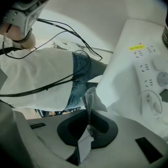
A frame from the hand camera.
[INFO] depth to the spot at [129, 82]: 120 millimeters
[INFO] distance from camera to the spot at [119, 76]: 146 millimeters
[INFO] straight-line distance the spot at [119, 76] to the spot at [118, 95]: 65 millimeters
[INFO] the spot at [118, 95] depth: 149 millimeters
[INFO] the spot at [117, 79] camera distance: 151 millimeters
[INFO] sensor-to-spot at [121, 96] distance: 140 millimeters
[INFO] spatial distance the spot at [129, 82] to the spot at [121, 96]: 52 millimeters
